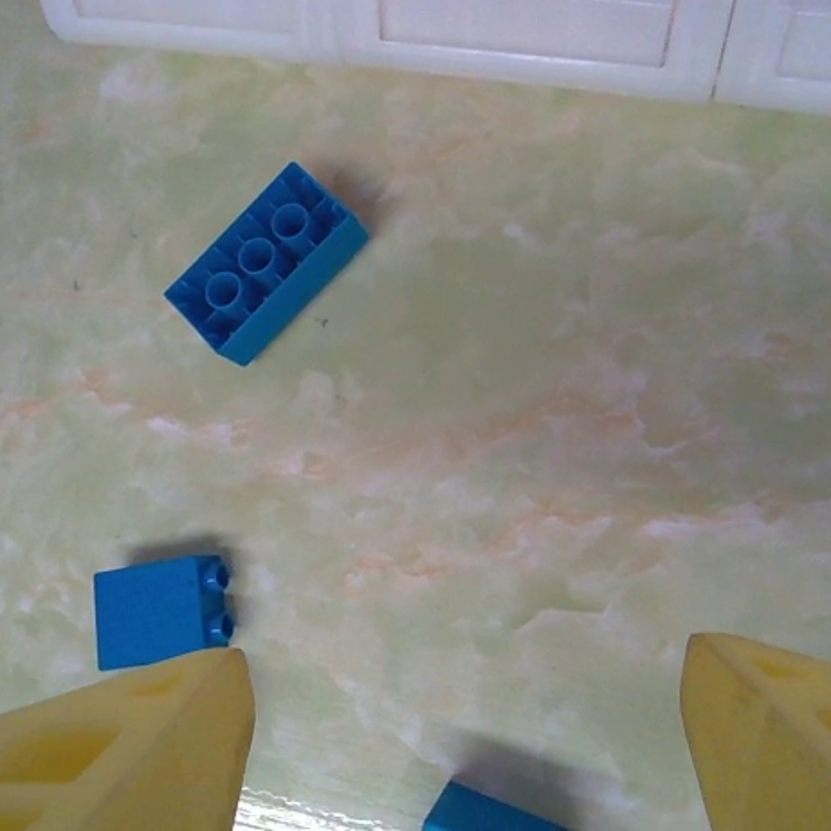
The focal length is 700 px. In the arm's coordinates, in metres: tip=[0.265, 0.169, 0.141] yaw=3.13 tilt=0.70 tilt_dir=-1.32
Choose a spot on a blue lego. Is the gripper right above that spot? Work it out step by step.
Blue lego: pixel (273, 262)
Spot straight below the gripper: (555, 613)
Offset right in the image ≈ -0.084 m
Offset up in the image ≈ 0.115 m
Image right, in the arm's axes = (cos(yaw), sin(yaw)) = (cos(3.13), sin(3.13)) = (-1.000, 0.012)
Image up, in the arm's axes = (-sin(yaw), cos(yaw)) = (-0.012, -1.000)
Move = offset right × image right + offset up × image up = -0.084 × (-1.000, 0.012) + 0.115 × (-0.012, -1.000) = (0.083, -0.116) m
Target = tip + move = (0.265, 0.169) + (0.083, -0.116) = (0.348, 0.053) m
Length of the move = √(0.083² + (-0.116)²) = 0.143 m
Lined up (within 0.02 m)? 0.143 ≥ 0.02, so no
